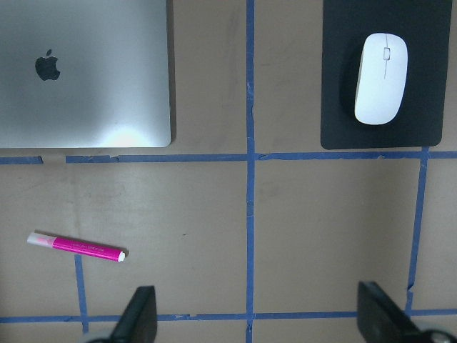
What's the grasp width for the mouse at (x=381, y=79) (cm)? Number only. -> 6.0
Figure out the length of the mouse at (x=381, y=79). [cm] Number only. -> 11.3
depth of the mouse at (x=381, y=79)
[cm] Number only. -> 41.1
